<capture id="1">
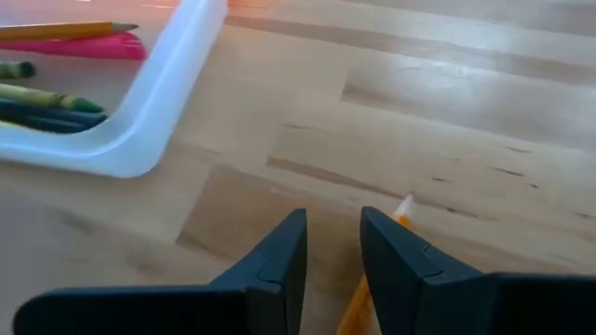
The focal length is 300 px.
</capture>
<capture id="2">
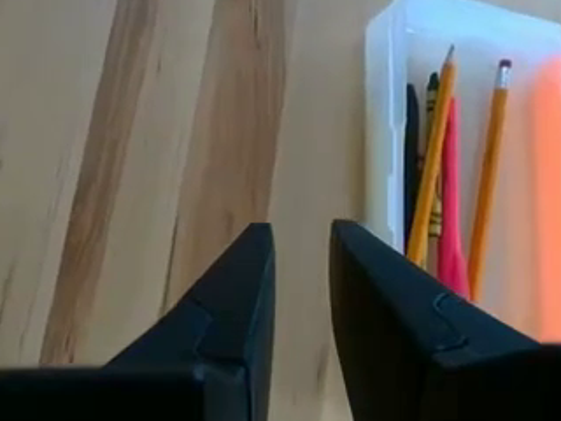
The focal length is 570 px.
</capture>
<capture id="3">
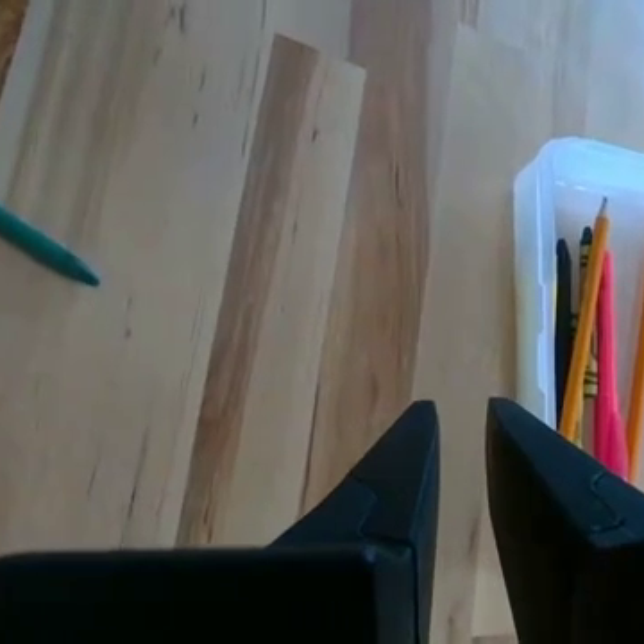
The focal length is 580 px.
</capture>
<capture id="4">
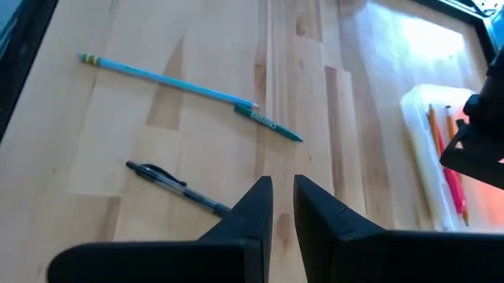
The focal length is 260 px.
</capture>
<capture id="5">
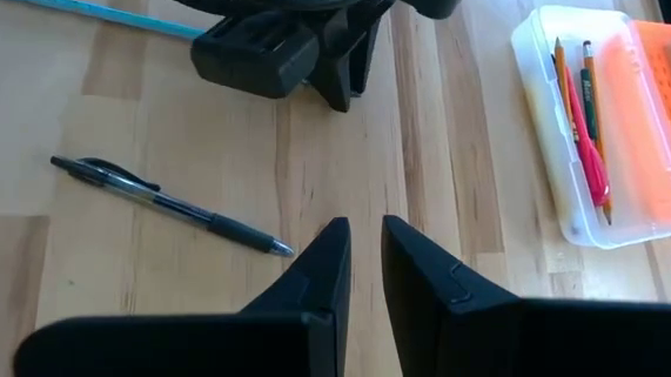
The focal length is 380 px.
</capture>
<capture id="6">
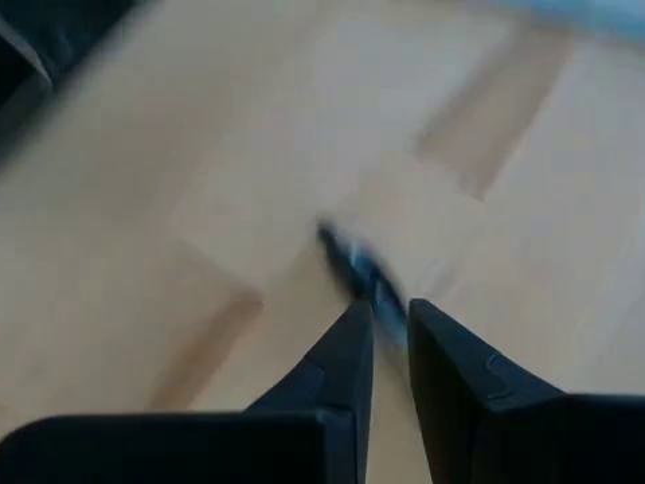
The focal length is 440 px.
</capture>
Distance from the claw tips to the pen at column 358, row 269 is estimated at 3 centimetres.
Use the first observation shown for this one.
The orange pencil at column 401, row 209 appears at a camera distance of 12 centimetres.
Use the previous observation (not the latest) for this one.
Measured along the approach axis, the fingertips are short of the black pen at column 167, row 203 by 10 centimetres.
